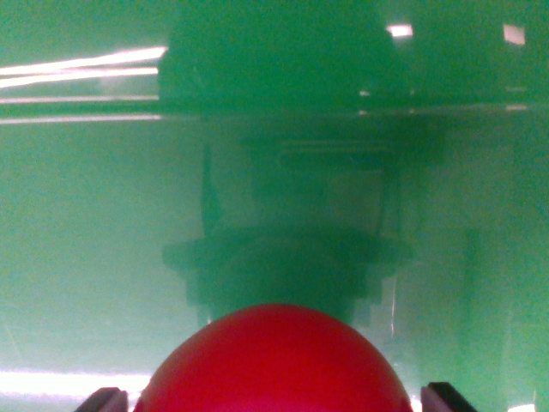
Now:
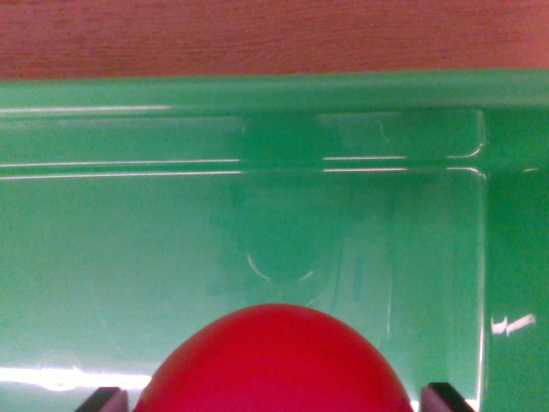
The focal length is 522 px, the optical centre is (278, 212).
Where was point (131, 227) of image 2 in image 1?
[55, 201]
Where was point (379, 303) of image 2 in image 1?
[440, 319]
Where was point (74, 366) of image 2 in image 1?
out of view
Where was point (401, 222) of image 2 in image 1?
[477, 194]
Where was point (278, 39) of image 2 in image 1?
out of view
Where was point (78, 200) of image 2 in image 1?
out of view
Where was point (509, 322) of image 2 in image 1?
out of view
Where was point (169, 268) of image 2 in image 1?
[115, 265]
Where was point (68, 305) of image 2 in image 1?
out of view
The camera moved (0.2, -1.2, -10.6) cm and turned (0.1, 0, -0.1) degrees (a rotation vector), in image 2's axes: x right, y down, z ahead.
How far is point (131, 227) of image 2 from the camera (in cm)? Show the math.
Match in image 1: (55, 201)
Lens distortion: small
With the camera's turn undone = (55, 201) rotated by (-0.1, 0, 0.1) degrees = (55, 202)
Disparity in x = 55 - 131 = -76 px
Pixels from centre = 55 - 278 = -223 px
Depth = (focal length * move right - pixels from centre * move ahead) / disparity = (522 * 0.2 - (-223) * (-10.6)) / (-76) = (104.4 - 2363.8) / (-76) = -2259.4 / (-76) = 29.7 cm
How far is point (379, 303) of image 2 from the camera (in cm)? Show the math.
Match in image 1: (440, 319)
Lens distortion: small
With the camera's turn undone = (440, 319) rotated by (-0.1, 0, 0.1) degrees = (440, 320)
Disparity in x = 440 - 379 = 61 px
Pixels from centre = 440 - 278 = 162 px
Depth = (focal length * move right - pixels from centre * move ahead) / disparity = (522 * 0.2 - 162 * (-10.6)) / 61 = (104.4 - (-1717.2)) / 61 = 1821.6 / 61 = 29.9 cm
